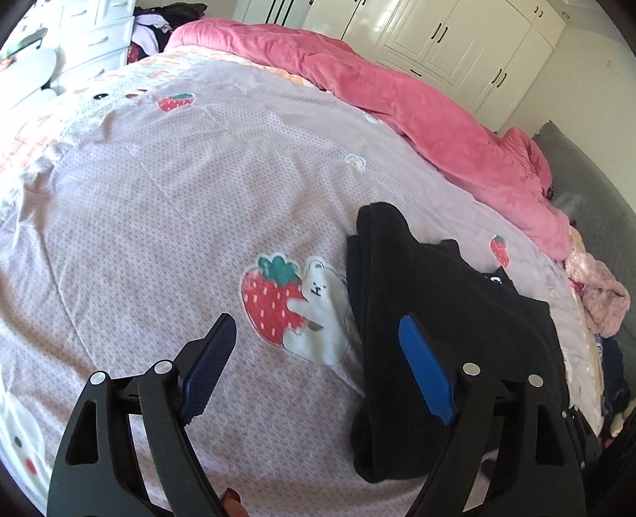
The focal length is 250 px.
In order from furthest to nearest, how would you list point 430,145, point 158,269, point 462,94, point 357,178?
1. point 462,94
2. point 430,145
3. point 357,178
4. point 158,269

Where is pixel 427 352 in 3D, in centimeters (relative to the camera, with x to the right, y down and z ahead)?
(4.1, 3.5, 8.2)

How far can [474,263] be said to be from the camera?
1.031 ft

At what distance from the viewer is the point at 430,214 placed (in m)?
0.326

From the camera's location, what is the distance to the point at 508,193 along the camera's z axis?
1.339 ft

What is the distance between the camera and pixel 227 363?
135 mm

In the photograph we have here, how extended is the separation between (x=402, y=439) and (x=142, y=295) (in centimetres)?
18.9

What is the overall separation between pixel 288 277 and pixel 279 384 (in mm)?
81

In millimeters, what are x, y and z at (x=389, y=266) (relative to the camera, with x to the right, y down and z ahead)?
(56, 6, 190)

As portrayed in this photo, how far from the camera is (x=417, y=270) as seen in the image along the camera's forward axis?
214 millimetres

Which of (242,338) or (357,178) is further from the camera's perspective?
(357,178)

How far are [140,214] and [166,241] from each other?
0.036 metres

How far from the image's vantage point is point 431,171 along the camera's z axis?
1.360 feet

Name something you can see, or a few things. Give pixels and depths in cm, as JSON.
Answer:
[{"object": "lilac bedsheet", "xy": [153, 223], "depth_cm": 16.4}]

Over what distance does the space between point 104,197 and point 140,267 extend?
0.085 meters

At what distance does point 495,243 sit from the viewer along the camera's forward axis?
371mm

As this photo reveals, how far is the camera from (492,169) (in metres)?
0.409

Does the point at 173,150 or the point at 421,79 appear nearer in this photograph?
the point at 173,150
